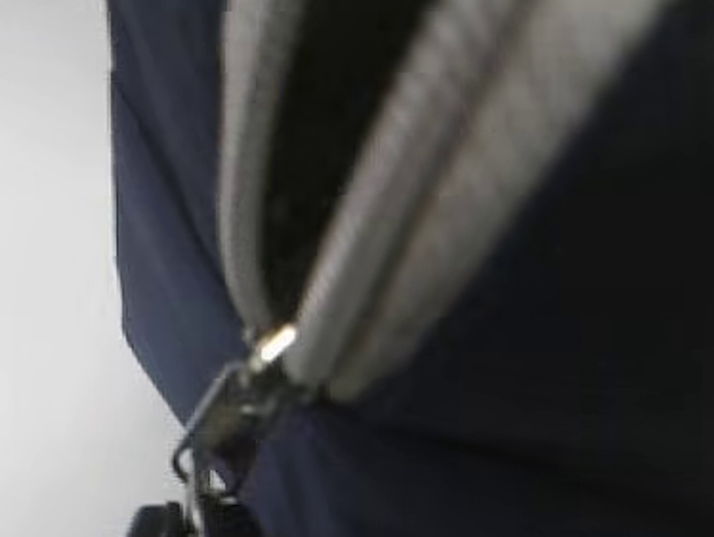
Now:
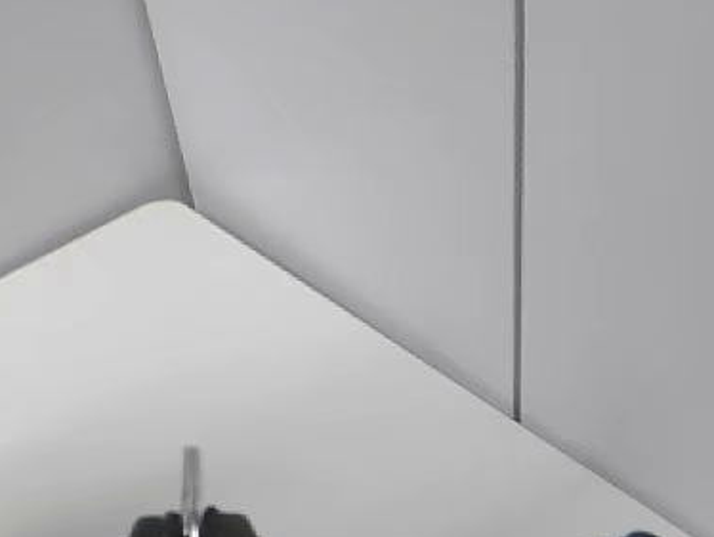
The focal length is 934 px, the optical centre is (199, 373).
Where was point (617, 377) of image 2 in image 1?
out of view
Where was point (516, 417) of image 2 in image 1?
out of view
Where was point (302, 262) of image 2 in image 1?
out of view
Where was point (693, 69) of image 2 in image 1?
out of view
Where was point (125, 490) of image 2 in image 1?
out of view
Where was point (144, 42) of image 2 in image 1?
out of view
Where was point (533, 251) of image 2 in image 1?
out of view
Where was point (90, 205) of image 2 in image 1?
out of view
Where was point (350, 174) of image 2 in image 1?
out of view
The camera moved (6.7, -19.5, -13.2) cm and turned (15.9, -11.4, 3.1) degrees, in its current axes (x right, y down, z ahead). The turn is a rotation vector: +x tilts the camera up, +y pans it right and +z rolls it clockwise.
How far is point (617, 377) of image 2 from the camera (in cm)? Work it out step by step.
In image 1: out of view, so can't triangulate
Estimated depth ≈ 44.5 cm
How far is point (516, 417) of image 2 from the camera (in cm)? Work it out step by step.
In image 1: out of view, so can't triangulate
Estimated depth ≈ 53.4 cm
